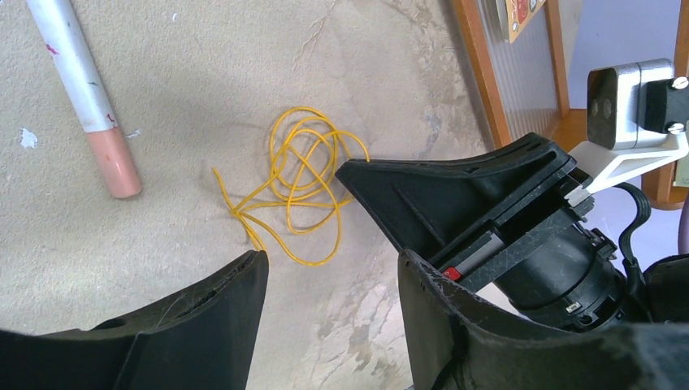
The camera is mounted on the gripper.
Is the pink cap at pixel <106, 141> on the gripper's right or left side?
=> left
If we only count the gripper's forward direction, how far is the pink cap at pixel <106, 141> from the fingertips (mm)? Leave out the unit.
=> 36
